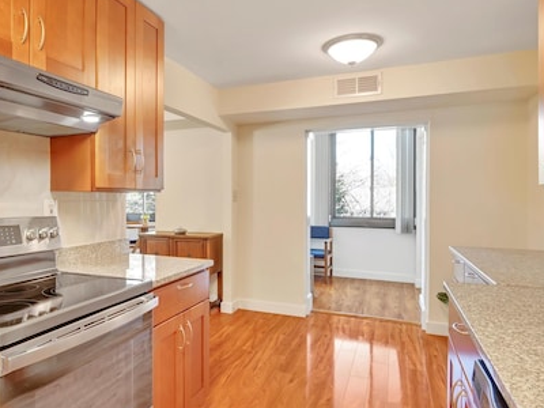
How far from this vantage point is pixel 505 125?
379cm

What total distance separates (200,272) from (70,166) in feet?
2.94

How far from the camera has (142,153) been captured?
2.17 m

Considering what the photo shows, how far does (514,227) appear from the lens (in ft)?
12.5

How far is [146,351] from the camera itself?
1634 mm

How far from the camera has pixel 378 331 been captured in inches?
156

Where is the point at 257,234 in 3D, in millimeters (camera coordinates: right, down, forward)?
(-189, 342, 4452)

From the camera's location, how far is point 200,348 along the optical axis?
218 centimetres

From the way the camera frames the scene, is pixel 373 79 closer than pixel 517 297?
No

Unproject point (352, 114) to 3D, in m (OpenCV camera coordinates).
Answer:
(0.76, -0.88, 4.05)

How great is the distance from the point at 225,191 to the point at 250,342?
163 cm

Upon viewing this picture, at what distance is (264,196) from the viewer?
4416 mm

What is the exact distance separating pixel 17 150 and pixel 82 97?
536 millimetres

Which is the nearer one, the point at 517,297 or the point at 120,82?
the point at 517,297

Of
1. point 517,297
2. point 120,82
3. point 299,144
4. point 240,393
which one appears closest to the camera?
point 517,297

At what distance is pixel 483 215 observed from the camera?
386cm

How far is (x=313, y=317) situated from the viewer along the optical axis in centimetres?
429

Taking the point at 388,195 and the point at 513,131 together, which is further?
the point at 388,195

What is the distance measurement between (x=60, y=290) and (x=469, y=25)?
2799 millimetres

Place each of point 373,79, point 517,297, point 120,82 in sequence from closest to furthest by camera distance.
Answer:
point 517,297 < point 120,82 < point 373,79

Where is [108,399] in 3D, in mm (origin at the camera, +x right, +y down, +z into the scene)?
(-618, 733, 1405)

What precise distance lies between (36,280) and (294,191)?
3007mm

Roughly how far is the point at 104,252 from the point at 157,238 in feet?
6.72
